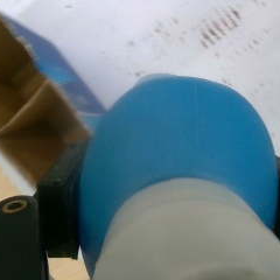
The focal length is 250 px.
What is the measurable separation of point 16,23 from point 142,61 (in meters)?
0.193

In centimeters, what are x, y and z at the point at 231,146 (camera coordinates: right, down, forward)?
(2.6, 0.2, 7.3)

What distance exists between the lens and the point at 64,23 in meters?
0.417

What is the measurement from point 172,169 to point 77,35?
41.2 centimetres

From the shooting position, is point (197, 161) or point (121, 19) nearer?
point (197, 161)

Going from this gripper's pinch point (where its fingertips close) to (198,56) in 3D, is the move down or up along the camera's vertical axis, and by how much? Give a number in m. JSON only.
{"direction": "up", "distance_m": 0.144}

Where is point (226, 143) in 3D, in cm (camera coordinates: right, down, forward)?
(2.5, 0.1, 7.2)

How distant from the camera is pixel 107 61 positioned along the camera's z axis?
0.424m

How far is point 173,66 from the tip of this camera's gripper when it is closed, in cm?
33.6

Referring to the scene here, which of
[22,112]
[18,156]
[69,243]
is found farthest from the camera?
[18,156]

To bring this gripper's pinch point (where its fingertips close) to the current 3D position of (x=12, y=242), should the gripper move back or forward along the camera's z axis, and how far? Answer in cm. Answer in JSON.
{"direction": "back", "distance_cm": 5.5}

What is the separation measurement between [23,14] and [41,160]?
25.8 cm

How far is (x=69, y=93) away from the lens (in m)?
0.299

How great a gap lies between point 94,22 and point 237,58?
0.241 m

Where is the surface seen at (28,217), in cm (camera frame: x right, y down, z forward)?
(-2.9, 2.0, 6.5)

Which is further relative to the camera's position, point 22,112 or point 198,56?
point 198,56

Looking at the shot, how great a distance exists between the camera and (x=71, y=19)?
41.5 centimetres

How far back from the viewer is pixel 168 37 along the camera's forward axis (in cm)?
41.2

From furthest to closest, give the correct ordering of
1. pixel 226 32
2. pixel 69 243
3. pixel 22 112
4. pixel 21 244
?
pixel 226 32 > pixel 22 112 > pixel 69 243 > pixel 21 244

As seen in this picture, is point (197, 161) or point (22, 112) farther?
point (22, 112)

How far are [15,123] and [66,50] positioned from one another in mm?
188

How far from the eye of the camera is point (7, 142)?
0.302m

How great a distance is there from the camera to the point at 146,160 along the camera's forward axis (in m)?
0.070

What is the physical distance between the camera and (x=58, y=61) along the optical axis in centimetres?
36.8

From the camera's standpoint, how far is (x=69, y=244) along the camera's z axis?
77mm

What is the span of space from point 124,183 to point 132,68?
1.238 ft

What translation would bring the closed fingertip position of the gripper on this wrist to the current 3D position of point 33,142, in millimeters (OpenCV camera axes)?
(-159, -3, 240)
